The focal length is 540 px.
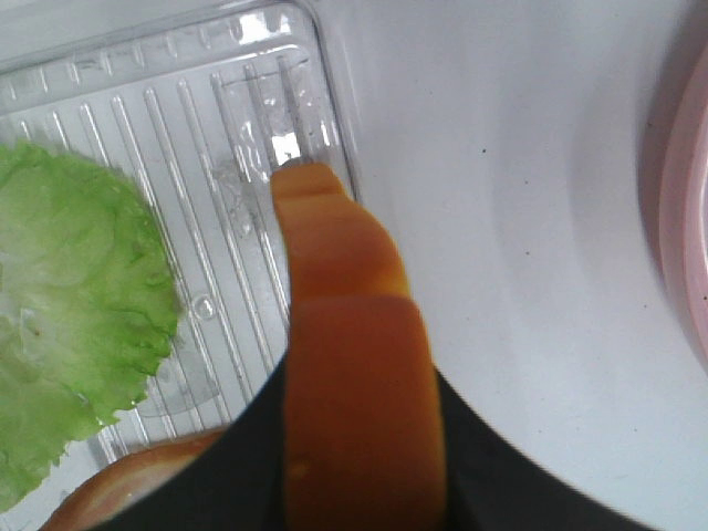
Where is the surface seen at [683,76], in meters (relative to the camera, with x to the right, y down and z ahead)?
(0.107, -0.053, 0.177)

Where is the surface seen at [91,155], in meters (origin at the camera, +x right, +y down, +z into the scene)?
(-0.087, -0.029, 0.184)

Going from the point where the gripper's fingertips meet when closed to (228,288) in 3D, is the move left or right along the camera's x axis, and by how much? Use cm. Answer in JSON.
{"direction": "left", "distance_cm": 4.4}

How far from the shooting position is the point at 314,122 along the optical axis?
18.0 centimetres

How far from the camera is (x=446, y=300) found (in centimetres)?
19.8

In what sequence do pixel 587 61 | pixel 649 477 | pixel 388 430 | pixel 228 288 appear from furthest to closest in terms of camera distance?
pixel 649 477, pixel 228 288, pixel 587 61, pixel 388 430

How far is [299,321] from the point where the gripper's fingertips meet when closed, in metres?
0.051

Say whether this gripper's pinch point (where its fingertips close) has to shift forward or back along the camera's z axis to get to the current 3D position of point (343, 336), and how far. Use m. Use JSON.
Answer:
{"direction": "back", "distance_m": 0.049}

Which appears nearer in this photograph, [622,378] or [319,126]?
[319,126]

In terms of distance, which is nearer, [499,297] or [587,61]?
[587,61]

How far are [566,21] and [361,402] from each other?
153mm

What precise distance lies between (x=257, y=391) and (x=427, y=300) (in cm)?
7.3

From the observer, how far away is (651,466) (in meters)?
0.216

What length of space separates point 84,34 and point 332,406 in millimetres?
160

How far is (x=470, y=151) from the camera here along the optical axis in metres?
0.184

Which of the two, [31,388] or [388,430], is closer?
[388,430]

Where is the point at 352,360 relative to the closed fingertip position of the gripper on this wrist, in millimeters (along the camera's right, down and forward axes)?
(0, -16, -51)

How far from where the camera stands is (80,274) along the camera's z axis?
0.187 metres

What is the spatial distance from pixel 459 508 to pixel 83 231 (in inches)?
6.36

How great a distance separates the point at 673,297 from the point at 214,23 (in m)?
0.177

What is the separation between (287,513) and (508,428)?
16.7 cm

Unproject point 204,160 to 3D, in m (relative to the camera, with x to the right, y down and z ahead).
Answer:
(-0.050, -0.027, 0.184)

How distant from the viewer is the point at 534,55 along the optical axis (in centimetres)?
17.6

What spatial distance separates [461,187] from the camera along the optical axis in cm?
18.7

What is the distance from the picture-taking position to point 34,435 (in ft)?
0.596

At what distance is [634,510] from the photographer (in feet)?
0.727

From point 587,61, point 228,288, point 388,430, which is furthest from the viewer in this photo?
point 228,288
